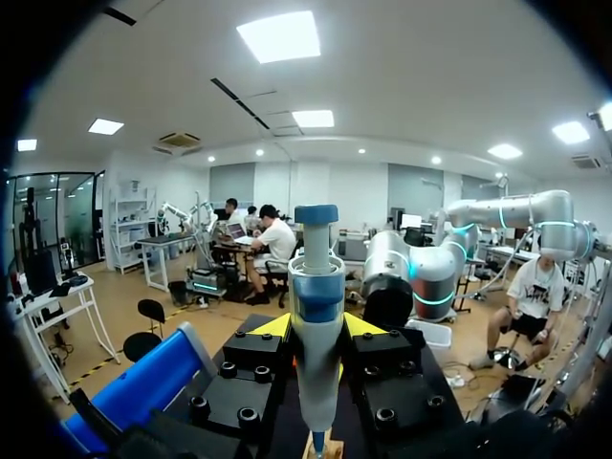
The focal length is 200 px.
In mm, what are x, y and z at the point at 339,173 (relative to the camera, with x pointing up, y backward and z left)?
(1713, -5135, -651)

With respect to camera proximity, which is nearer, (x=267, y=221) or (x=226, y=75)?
(x=226, y=75)

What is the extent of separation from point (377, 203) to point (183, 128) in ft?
15.738

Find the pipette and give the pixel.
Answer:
(316,316)

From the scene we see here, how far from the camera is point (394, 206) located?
16.846ft

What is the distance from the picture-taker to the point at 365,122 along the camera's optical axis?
9.327 ft

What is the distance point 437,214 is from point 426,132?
1735 mm

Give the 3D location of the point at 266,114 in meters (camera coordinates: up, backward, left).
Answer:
(1.875, -2.585, 0.737)

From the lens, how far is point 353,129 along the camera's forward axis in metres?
3.196

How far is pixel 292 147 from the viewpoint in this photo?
4.119 meters

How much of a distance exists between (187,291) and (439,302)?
9.639 feet

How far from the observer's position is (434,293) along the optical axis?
367mm

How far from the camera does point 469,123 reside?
1.975 metres

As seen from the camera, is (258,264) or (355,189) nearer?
(258,264)

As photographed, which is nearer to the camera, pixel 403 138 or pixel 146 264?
pixel 146 264

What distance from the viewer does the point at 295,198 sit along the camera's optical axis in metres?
5.297

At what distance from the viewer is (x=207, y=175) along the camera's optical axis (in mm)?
5737

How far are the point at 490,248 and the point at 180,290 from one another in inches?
182.00
